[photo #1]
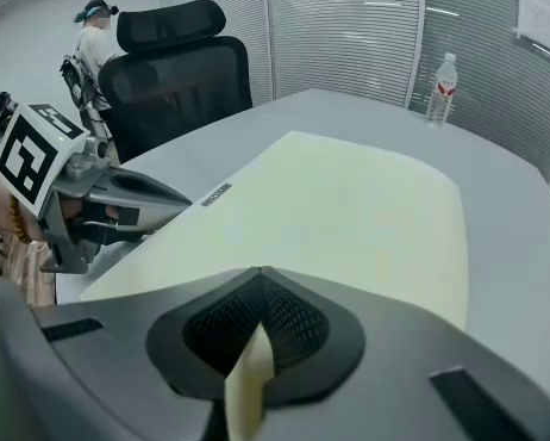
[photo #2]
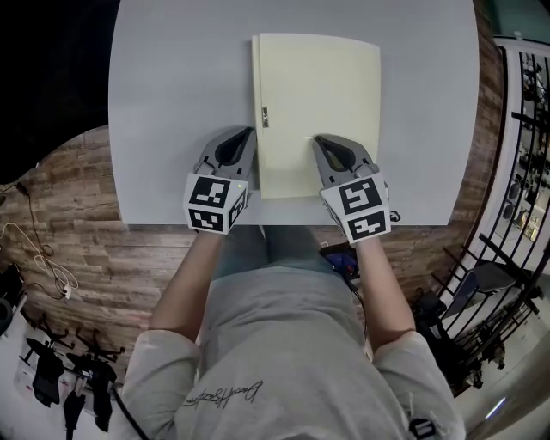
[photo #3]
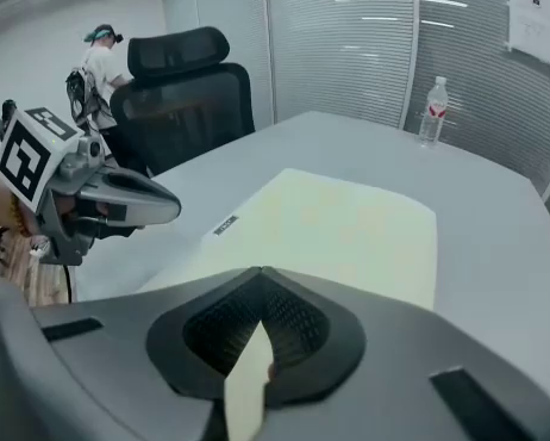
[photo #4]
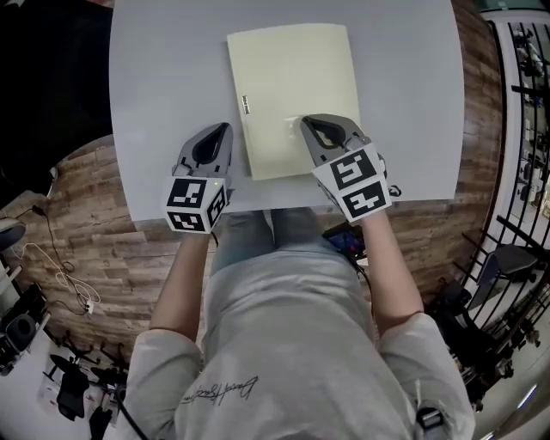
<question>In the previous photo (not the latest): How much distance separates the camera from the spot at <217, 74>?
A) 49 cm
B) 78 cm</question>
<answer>A)</answer>
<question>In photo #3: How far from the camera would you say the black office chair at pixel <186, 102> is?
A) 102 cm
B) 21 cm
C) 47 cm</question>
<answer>C)</answer>
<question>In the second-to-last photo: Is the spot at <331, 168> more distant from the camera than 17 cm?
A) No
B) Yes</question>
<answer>B)</answer>
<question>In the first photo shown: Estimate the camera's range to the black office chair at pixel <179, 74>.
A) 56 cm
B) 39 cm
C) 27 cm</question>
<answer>B)</answer>
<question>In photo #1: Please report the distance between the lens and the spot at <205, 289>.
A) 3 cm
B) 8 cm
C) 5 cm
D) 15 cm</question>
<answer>B)</answer>
